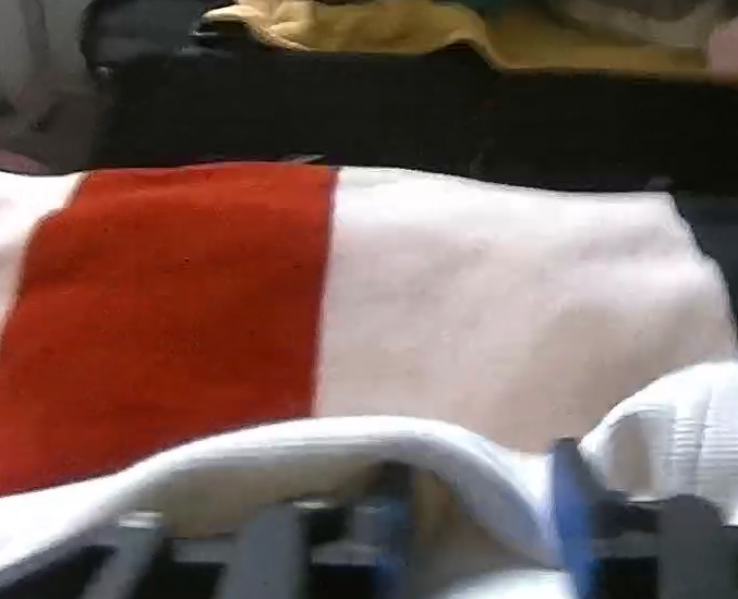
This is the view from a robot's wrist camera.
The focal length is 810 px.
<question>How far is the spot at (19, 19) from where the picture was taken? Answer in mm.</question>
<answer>1190</answer>
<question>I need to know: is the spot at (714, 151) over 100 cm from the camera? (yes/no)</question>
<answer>no</answer>
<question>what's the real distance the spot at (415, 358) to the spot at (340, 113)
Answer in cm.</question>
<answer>58.5</answer>
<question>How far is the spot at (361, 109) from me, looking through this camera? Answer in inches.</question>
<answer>29.8</answer>
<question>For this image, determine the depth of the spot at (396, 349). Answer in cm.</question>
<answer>20.8</answer>
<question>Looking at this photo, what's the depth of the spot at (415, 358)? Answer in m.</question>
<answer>0.207</answer>
